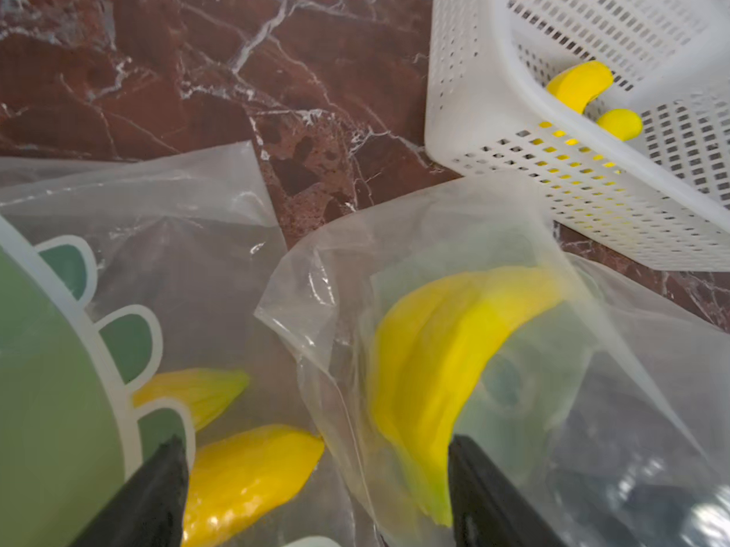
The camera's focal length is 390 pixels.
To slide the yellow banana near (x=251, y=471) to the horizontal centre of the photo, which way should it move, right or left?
right
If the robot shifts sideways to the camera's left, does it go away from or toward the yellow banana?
toward
